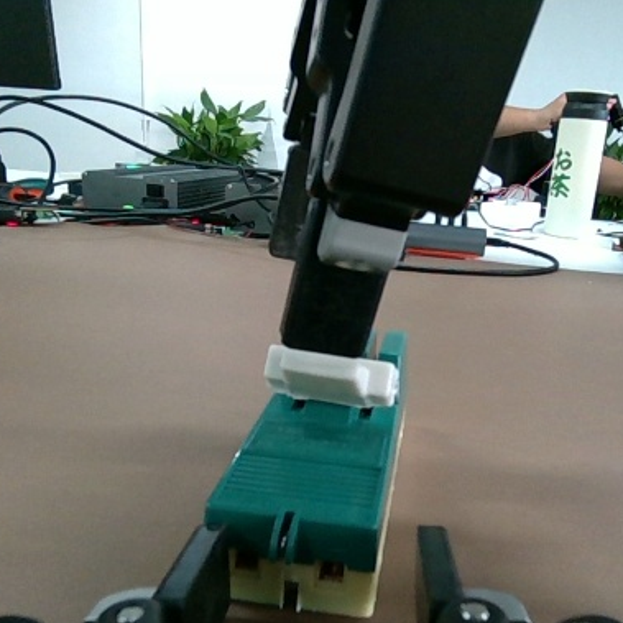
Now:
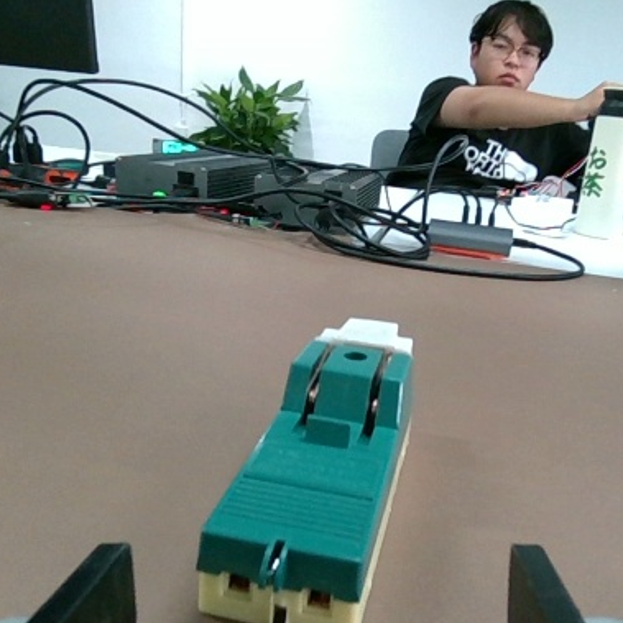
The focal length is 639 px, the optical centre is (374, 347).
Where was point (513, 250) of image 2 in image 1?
[487, 249]
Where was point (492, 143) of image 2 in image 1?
hidden
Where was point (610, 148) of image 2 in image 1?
[575, 150]
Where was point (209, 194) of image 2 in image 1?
[180, 205]
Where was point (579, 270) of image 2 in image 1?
[553, 265]
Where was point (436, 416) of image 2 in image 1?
[429, 401]
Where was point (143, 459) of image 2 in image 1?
[133, 453]
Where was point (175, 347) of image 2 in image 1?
[156, 348]
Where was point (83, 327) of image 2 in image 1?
[59, 333]
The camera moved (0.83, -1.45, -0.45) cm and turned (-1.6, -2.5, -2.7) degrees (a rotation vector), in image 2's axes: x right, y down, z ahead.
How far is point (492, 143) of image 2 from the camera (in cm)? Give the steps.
Match in image 1: hidden, so can't triangulate
Depth ~ 167.4 cm
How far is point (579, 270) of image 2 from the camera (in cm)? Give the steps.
Match in image 1: (553, 265)
Lens distortion: small
With the camera's turn undone = (553, 265) rotated by (1.6, 2.5, 2.7) degrees = (588, 255)
Disparity in y = 255 - 270 = -15 px
Pixels from centre = 255 - 347 = -92 px
Depth = (focal length * move down - pixels from centre * move ahead) / disparity = (639 * (-1.45) - (-92) * (-0.45)) / (-15) = (-926.55 - 41.4) / (-15) = -967.95 / (-15) = 64.5 cm
